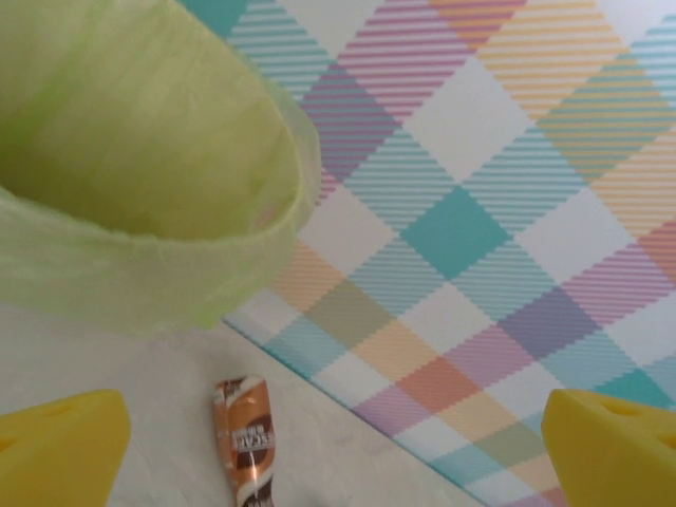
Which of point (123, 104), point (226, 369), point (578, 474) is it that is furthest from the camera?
point (226, 369)

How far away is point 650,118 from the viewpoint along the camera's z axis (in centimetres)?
36.9

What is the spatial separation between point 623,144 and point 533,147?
7.9 cm

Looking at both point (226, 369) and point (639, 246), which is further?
point (226, 369)

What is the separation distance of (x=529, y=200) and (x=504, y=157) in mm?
55

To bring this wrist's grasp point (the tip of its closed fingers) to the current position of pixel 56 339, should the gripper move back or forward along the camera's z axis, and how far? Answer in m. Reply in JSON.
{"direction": "forward", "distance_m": 0.104}

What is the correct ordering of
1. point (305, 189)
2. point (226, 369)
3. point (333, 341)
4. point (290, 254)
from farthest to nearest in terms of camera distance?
point (333, 341), point (226, 369), point (305, 189), point (290, 254)

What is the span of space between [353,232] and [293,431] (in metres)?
0.267

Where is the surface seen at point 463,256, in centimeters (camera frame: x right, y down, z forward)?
(15.0, 0.1, 47.4)

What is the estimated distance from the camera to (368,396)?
62.3 centimetres

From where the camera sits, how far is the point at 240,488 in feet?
1.340

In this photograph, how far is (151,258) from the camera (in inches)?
6.37

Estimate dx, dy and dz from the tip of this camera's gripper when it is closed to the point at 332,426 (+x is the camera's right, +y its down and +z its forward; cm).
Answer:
(0.0, 20.5, 48.8)

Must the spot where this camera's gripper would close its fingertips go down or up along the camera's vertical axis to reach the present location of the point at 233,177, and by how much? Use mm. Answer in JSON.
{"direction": "up", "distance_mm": 97}

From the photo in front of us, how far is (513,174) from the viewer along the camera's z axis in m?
0.415

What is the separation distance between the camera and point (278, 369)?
0.575m

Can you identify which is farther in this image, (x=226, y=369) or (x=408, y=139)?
(x=226, y=369)

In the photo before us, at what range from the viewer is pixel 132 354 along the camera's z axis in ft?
1.463

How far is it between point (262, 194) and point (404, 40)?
197mm

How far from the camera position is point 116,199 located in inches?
15.67

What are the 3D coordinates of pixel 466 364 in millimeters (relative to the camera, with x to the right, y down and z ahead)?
(182, 149, 561)

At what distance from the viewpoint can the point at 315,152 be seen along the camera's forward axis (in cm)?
31.3

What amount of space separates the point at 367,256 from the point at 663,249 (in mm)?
315

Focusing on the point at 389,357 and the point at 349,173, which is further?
the point at 389,357

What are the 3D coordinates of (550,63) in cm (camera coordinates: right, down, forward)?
(19.1, -16.6, 35.8)

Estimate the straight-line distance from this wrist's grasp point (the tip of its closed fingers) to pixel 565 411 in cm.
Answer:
4.8

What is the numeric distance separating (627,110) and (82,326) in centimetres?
45.1
